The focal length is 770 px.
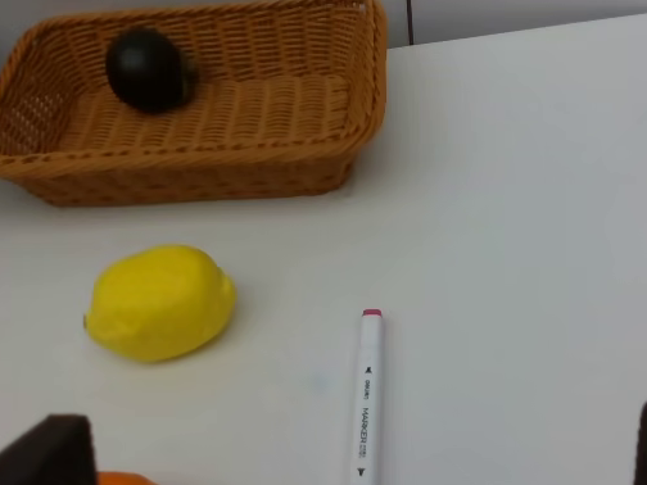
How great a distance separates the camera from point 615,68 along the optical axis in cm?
61.3

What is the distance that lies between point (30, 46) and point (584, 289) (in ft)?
1.550

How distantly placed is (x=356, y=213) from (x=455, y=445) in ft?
0.626

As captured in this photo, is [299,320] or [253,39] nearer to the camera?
[299,320]

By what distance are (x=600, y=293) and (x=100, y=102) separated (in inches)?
17.63

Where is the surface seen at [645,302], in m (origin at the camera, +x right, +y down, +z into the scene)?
(0.189, 0.035, 0.455)

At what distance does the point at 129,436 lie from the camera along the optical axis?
44.3 cm

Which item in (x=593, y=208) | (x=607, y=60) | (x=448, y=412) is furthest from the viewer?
(x=607, y=60)

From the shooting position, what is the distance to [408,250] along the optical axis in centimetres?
51.1

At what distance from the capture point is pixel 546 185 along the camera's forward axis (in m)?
0.535

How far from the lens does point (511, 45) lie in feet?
2.147

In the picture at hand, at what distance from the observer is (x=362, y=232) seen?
1.733 ft

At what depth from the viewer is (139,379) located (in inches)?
18.55

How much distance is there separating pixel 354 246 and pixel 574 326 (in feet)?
0.495

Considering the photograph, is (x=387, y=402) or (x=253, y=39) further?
(x=253, y=39)

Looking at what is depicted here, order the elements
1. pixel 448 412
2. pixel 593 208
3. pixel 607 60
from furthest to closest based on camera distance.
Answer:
pixel 607 60
pixel 593 208
pixel 448 412

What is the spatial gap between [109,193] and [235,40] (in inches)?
7.05

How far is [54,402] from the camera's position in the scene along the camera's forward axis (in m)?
0.468

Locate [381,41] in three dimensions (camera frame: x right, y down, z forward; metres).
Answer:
(0.043, -0.149, 0.578)

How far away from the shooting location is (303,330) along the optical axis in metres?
0.478

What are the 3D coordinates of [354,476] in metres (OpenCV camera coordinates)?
(0.016, 0.119, 0.393)

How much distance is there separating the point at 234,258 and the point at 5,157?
6.71 inches

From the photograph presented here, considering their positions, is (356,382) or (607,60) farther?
(607,60)
